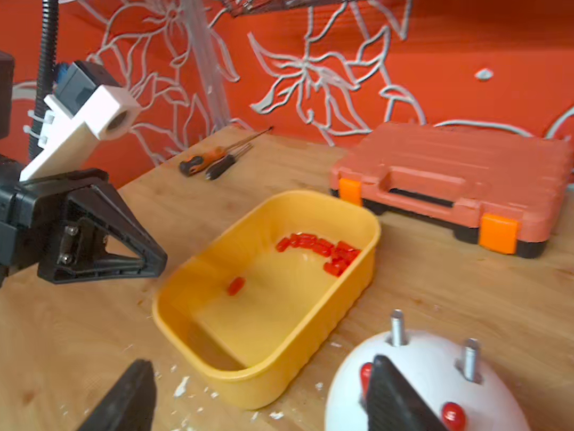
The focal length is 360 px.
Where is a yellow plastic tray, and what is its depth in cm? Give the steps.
Location: (249, 336)
Opposite edges: (215, 239), (330, 332)
Size in the image = sqrt((330 - 215)**2 + (332 - 239)**2) = 148 px
Real size ~ 16.9 cm
Depth = focal length * real size / size in the image = 360 * 16.9 / 148 = 41.1 cm
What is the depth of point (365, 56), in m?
0.647
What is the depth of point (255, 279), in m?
0.461
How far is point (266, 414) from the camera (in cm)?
32.0
